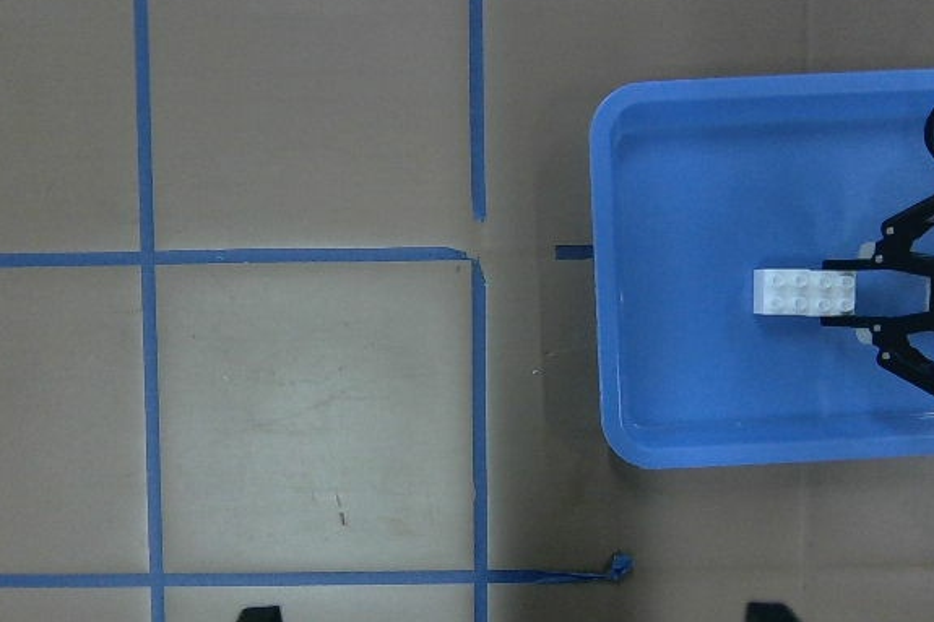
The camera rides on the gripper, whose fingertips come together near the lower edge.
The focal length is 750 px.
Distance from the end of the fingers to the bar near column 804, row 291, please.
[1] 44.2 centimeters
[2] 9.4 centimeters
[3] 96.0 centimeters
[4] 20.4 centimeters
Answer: [1] 44.2 centimeters
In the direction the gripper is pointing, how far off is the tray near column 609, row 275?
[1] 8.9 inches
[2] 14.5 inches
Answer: [2] 14.5 inches
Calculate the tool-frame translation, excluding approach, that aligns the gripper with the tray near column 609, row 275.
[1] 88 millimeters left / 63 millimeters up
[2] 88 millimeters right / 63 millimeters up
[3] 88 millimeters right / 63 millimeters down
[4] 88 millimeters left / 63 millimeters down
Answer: [2] 88 millimeters right / 63 millimeters up
